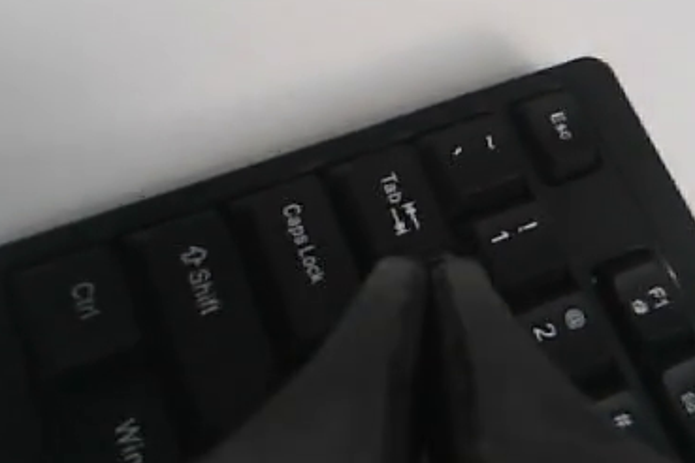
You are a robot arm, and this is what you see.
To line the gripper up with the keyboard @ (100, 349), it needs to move 53 millimetres left.
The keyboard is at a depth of 154 millimetres.
